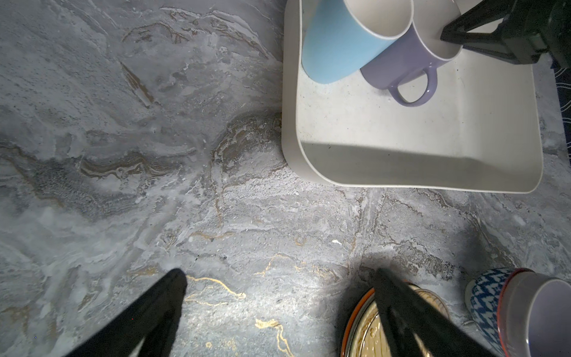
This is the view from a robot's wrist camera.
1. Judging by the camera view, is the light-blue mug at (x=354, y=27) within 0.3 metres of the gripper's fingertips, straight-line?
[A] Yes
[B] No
[A] Yes
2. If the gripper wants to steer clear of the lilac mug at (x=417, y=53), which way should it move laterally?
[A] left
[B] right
[A] left
